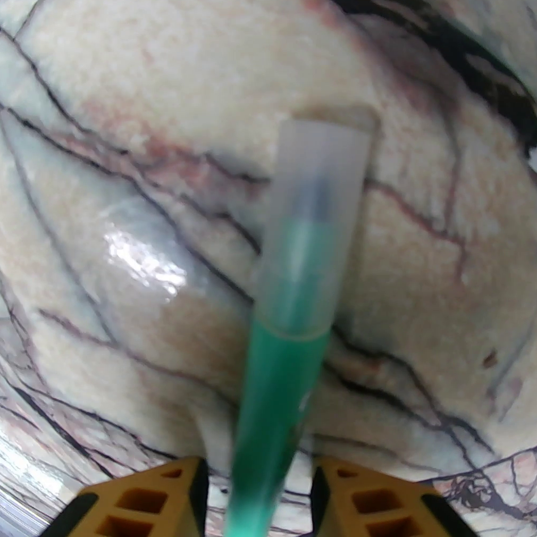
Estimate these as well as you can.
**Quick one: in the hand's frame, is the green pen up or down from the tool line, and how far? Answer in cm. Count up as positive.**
3.1

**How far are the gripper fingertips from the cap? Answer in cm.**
6.5

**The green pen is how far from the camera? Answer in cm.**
6.8

